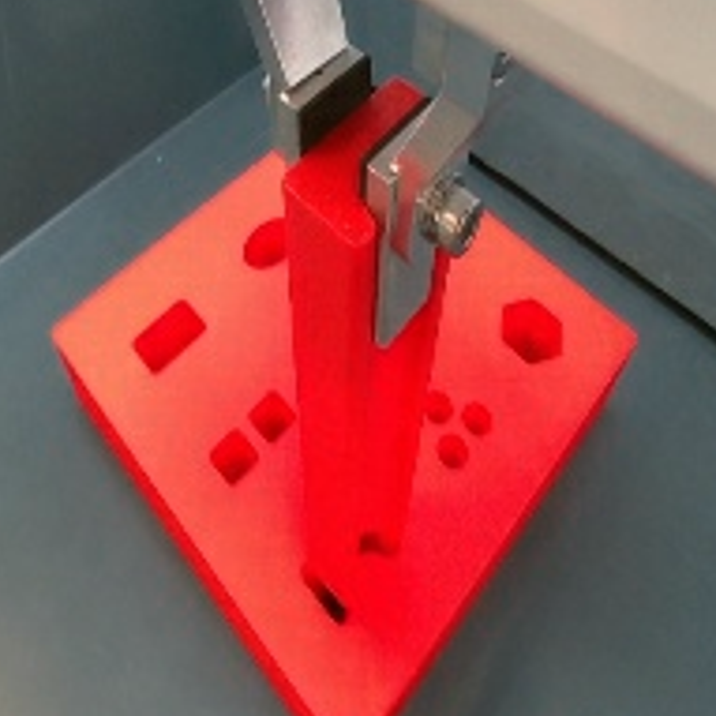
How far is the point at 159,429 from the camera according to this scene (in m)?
0.28

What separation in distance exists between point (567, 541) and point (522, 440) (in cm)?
6.3

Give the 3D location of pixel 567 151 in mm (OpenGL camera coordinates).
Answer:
(147, 109, -424)

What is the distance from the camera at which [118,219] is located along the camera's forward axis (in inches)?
16.56

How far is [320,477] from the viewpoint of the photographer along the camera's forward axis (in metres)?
0.19

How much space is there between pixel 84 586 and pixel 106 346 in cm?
9.5

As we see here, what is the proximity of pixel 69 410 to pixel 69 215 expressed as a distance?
0.441ft

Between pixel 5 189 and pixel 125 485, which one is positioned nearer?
pixel 125 485

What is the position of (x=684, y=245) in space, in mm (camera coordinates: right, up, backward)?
(211, 54, -391)

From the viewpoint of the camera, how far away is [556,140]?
428 millimetres

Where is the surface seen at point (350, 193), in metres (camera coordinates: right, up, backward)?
(-0.002, 0.027, -0.127)

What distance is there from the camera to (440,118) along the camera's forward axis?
0.373 feet

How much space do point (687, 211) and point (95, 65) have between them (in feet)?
1.34

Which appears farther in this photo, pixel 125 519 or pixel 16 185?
pixel 16 185

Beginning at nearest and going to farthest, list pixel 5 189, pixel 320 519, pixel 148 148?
pixel 320 519 → pixel 5 189 → pixel 148 148

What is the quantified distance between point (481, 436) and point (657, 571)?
4.32 inches

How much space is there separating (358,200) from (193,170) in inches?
14.02

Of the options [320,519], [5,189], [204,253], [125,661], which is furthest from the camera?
[5,189]

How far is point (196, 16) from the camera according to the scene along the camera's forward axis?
45.7cm

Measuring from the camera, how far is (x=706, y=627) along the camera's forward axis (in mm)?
299

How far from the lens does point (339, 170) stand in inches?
5.11

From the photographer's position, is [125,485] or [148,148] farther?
[148,148]

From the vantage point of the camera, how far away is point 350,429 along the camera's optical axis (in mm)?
164
